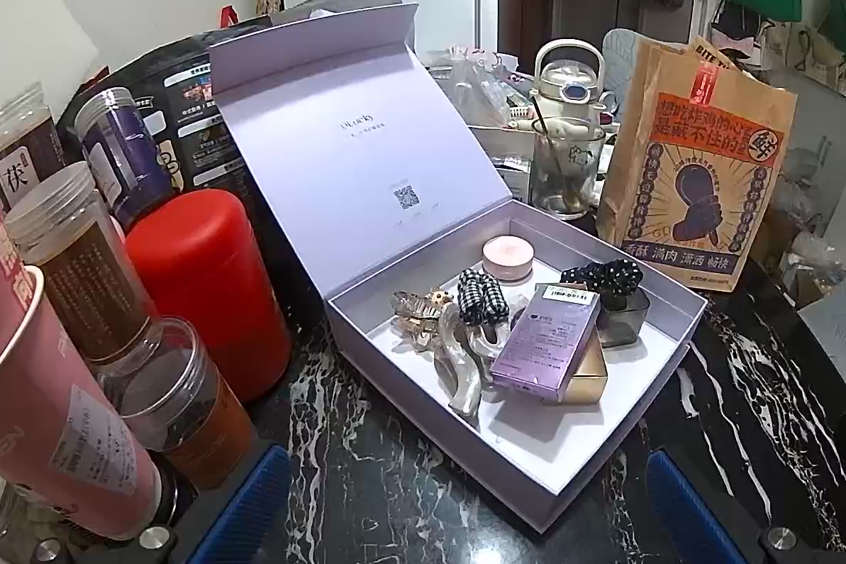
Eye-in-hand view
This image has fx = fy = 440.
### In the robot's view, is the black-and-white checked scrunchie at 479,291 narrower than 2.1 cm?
no

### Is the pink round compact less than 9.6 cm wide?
yes

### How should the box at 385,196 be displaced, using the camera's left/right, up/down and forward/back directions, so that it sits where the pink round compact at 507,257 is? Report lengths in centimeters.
right: 11.0; down: 4.7; forward: 5.3

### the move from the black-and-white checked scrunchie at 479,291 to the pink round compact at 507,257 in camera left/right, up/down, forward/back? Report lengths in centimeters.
right: 3.0; up: 3.9; forward: 7.7

